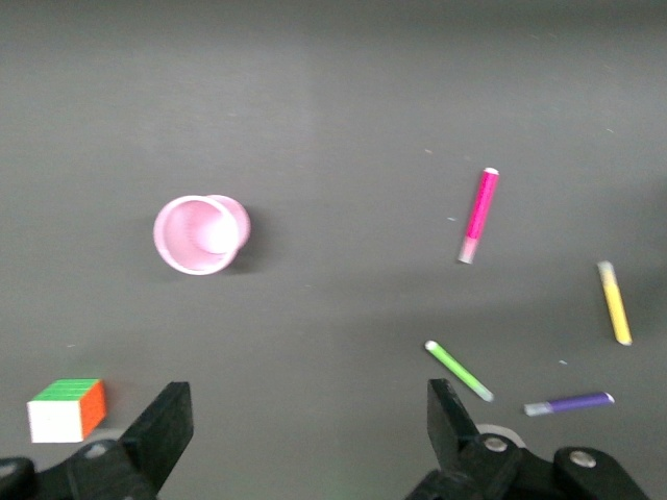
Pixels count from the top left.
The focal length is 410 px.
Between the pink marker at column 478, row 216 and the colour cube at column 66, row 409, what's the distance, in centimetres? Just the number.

60.3

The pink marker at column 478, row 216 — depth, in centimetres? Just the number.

54.9

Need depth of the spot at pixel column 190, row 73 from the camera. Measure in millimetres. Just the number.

508

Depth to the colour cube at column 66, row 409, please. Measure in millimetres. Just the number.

521

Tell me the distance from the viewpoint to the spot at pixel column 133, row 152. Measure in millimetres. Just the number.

522

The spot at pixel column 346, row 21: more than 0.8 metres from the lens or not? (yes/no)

No.

